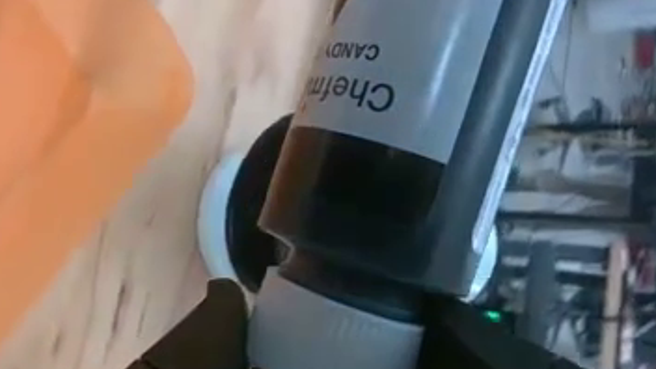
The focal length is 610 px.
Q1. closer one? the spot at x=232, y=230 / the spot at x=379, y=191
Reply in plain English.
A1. The spot at x=379, y=191, it seems.

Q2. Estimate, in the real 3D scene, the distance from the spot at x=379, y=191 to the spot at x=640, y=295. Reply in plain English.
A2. My estimate is 388.9 centimeters.

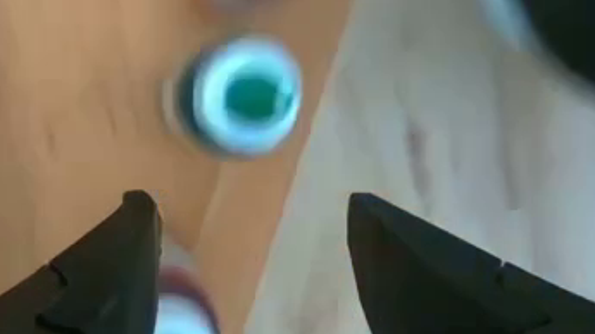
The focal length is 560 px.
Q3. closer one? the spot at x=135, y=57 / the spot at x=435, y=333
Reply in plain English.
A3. The spot at x=435, y=333, it seems.

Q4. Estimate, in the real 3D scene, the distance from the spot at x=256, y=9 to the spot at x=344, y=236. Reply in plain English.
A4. My estimate is 11.2 centimeters.

